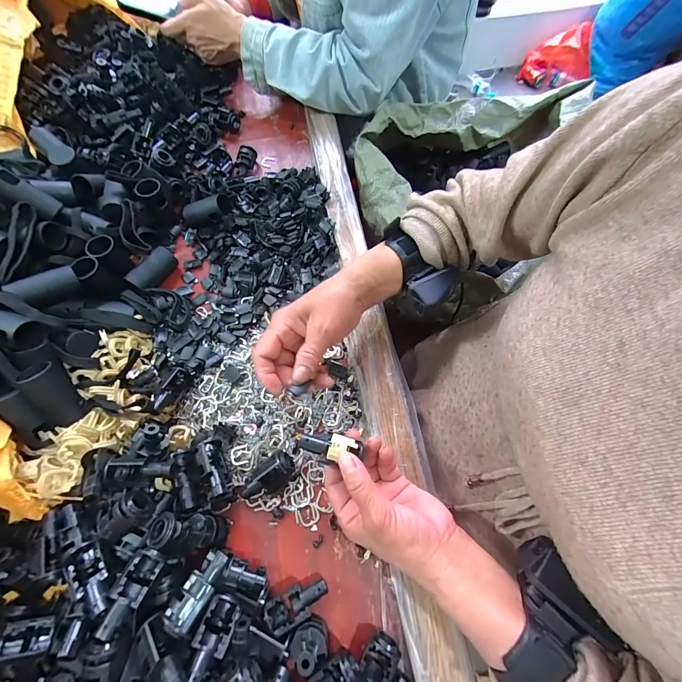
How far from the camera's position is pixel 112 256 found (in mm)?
396

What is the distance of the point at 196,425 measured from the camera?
0.34 metres

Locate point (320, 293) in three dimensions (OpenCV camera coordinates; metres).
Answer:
(-0.018, -0.041, 0.283)

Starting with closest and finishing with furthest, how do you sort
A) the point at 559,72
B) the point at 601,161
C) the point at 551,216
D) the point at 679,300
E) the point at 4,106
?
the point at 679,300, the point at 601,161, the point at 551,216, the point at 4,106, the point at 559,72

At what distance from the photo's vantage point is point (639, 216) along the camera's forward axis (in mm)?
180

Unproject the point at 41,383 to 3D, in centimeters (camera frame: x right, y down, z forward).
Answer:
(-28.5, 4.0, 30.9)

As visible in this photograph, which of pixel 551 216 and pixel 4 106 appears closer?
pixel 551 216

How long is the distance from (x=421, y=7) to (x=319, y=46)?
0.14 m

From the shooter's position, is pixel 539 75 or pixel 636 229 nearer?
pixel 636 229

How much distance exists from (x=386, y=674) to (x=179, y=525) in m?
0.20

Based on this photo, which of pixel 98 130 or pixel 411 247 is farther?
pixel 98 130

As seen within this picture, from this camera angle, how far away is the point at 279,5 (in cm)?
57.5

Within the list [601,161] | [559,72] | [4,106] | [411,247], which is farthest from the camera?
[559,72]

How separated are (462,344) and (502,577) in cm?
21.4

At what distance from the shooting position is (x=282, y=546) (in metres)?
0.30

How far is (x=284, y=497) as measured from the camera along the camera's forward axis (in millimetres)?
314

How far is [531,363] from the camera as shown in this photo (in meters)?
0.22

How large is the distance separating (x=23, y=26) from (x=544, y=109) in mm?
793

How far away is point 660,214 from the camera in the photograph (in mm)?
172

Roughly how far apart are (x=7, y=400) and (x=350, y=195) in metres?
0.44

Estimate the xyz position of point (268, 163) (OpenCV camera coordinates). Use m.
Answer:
(-0.114, -0.279, 0.510)

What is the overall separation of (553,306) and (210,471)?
30.9 centimetres

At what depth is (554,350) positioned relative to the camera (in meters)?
0.21
